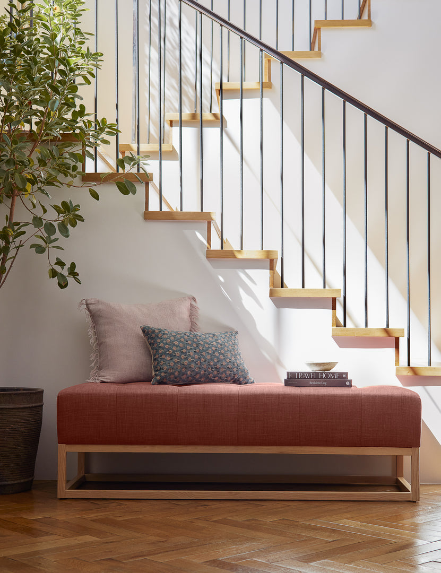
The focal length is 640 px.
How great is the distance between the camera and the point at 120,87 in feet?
15.9

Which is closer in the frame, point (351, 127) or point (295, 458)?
point (295, 458)

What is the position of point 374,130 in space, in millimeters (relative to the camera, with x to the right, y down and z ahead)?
(964, -976, 3979)

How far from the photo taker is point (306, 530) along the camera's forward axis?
2.26 metres

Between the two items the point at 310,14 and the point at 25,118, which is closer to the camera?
the point at 25,118

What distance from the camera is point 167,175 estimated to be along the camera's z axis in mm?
4090

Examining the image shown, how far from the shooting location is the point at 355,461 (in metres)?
3.19

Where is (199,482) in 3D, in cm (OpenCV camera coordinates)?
(-10, 96, 311)

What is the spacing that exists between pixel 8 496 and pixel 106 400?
2.12 feet

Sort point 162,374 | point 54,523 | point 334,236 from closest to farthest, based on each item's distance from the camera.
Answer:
1. point 54,523
2. point 162,374
3. point 334,236

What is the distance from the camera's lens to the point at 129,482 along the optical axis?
3125 millimetres

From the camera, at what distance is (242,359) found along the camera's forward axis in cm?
314

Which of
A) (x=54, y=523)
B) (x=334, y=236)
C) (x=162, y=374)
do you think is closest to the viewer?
(x=54, y=523)

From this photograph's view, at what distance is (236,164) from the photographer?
4008 mm

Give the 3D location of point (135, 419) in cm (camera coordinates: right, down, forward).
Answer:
(-37, 58, 275)

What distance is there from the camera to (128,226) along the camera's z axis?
338cm

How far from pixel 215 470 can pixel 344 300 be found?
109cm

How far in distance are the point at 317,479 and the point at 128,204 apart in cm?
172

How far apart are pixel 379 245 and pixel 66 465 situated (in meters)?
2.20

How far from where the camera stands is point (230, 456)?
3.23 m

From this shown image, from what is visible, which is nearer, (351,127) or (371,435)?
(371,435)

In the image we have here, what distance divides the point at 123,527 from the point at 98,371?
3.09ft

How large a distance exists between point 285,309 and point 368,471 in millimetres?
909
